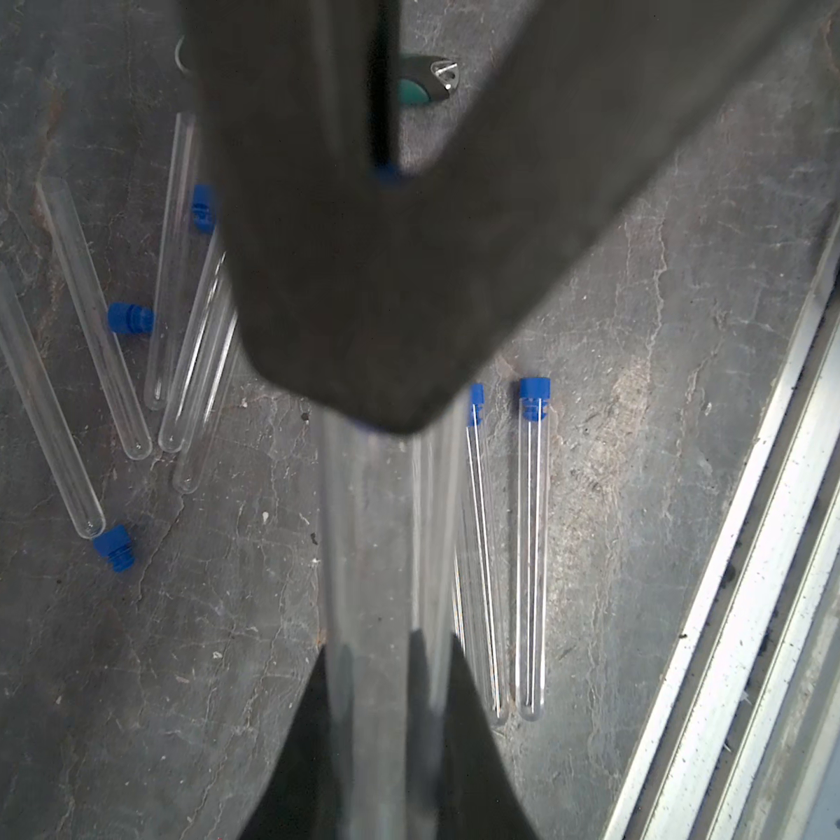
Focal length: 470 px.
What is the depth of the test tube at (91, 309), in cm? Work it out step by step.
Real size ≈ 16.0 cm
Edge pixels: (48, 177), (141, 459)
Size in pixels = sqrt((141 - 48)^2 + (459 - 177)^2) = 297 px
Depth = focal length * real size / size in pixels = 470 * 16.0 / 297 = 25.3 cm
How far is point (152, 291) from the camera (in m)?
0.258
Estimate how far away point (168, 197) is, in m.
0.261
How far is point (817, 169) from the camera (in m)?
0.256
